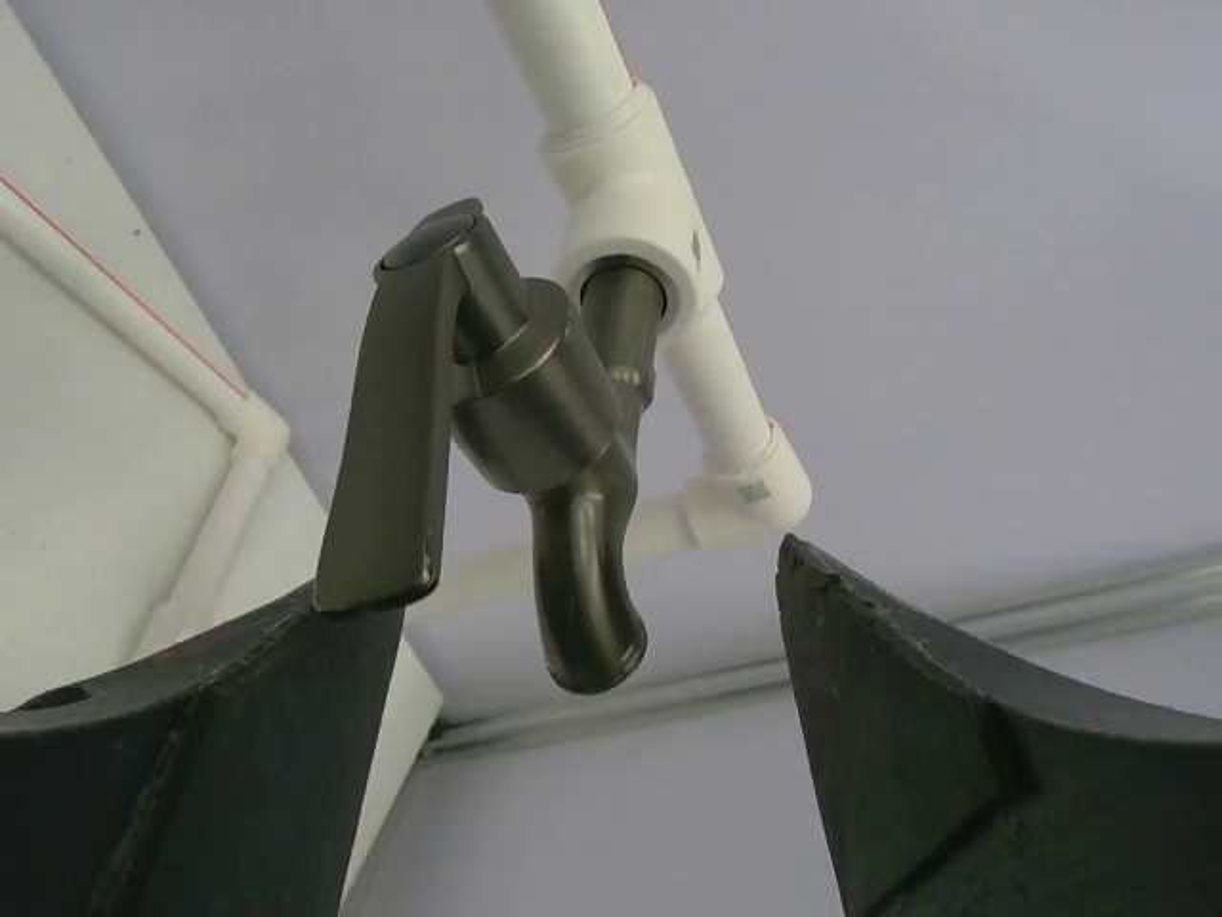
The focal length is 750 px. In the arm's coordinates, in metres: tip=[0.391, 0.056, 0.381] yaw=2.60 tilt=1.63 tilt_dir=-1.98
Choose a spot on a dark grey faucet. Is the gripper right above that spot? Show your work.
Dark grey faucet: pixel (482, 354)
Spot straight below the gripper: (592, 566)
Offset right in the image ≈ -0.051 m
Offset up in the image ≈ 0.002 m
Image right, in the arm's axes = (cos(yaw), sin(yaw)) = (cos(2.60), sin(2.60)) = (-0.857, 0.516)
Image up, in the arm's axes = (-sin(yaw), cos(yaw)) = (-0.516, -0.857)
Move = offset right * image right + offset up * image up = -0.051 * (-0.857, 0.516) + 0.002 * (-0.516, -0.857) = (0.043, -0.028) m
Target = tip + move = (0.391, 0.056) + (0.043, -0.028) = (0.434, 0.028) m
Length of the move = sqrt(0.043^2 + (-0.028)^2) = 0.051 m
Lined up (within 0.02 m)? 0.051 >= 0.02, so no
